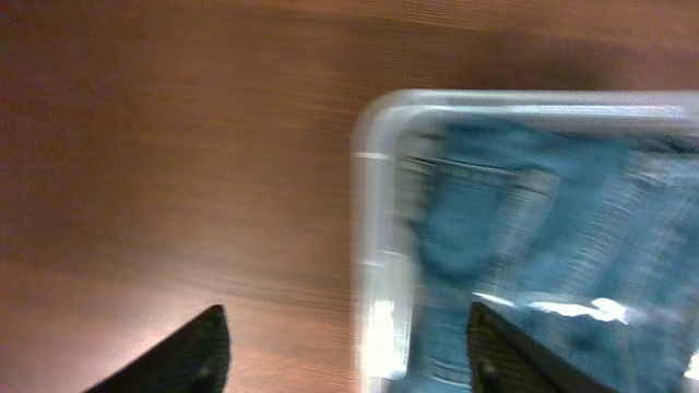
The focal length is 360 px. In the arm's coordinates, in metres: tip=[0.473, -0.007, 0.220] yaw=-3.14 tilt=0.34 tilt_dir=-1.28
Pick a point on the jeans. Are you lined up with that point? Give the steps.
Jeans: at (557, 227)
Going straight down, the gripper lands at: (375, 203)
Gap right in the picture ≈ 0.159 m
Gap up in the picture ≈ -0.017 m
Picture right, in the arm's axes = (cos(yaw), sin(yaw)) = (cos(-3.14), sin(-3.14)) = (-1.000, -0.002)
Picture up, in the arm's axes = (-sin(yaw), cos(yaw)) = (0.002, -1.000)
Move = gap right × picture right + gap up × picture up = 0.159 × (-1.000, -0.002) + (-0.017) × (0.002, -1.000) = (-0.159, 0.017) m
New position = tip + move = (0.473, -0.007) + (-0.159, 0.017) = (0.314, 0.010) m
Length of the move = √((-0.159)² + 0.017²) = 0.160 m
Lined up (within 0.02 m)? 0.160 ≥ 0.02, so no
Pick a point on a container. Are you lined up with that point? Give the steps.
Container: at (597, 112)
Going straight down, the gripper lands at: (375, 203)
Gap right in the picture ≈ 0.182 m
Gap up in the picture ≈ 0.081 m
Picture right, in the arm's axes = (cos(yaw), sin(yaw)) = (cos(-3.14), sin(-3.14)) = (-1.000, -0.002)
Picture up, in the arm's axes = (-sin(yaw), cos(yaw)) = (0.002, -1.000)
Move = gap right × picture right + gap up × picture up = 0.182 × (-1.000, -0.002) + 0.081 × (0.002, -1.000) = (-0.182, -0.081) m
New position = tip + move = (0.473, -0.007) + (-0.182, -0.081) = (0.291, -0.088) m
Length of the move = √((-0.182)² + (-0.081)²) = 0.199 m
Lined up (within 0.02 m)? 0.199 ≥ 0.02, so no
